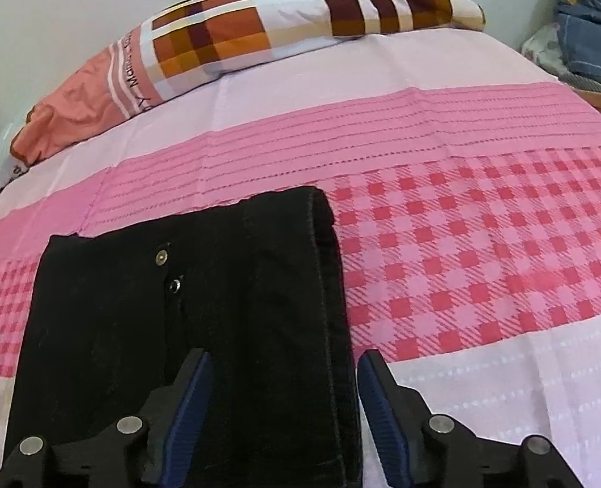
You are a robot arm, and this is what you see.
the point at (287, 335) distance from the pink checked bedsheet at (513, 251) - 163 mm
proximity winner the point at (92, 54) vs the point at (482, 142) - The point at (482, 142)
the folded black pants at (258, 345) distance from viewpoint - 149 mm
nearer of the pink checked bedsheet at (513, 251) and the point at (287, 335) - The point at (287, 335)
lens-to-point at (318, 88) distance - 399 mm
the point at (491, 269) distance from viewpoint - 199 mm
measured depth of the point at (383, 270) - 218 mm
